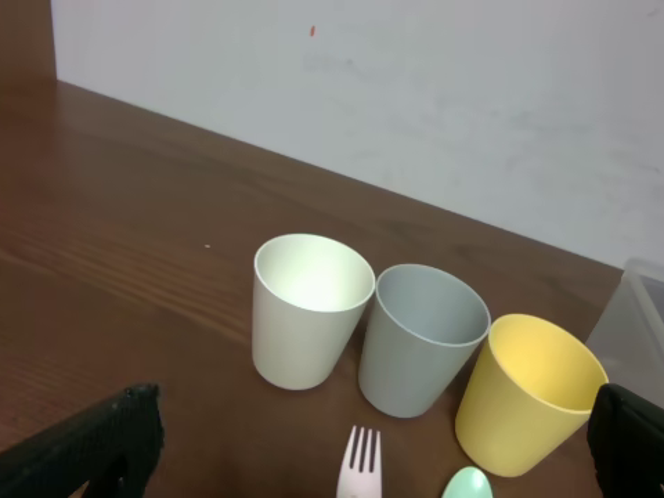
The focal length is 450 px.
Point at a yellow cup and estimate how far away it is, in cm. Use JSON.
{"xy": [542, 419], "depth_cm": 24.3}
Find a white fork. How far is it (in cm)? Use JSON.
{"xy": [361, 462], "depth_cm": 27.0}
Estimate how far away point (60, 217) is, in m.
0.386
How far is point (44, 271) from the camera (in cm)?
32.9
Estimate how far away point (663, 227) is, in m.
0.582
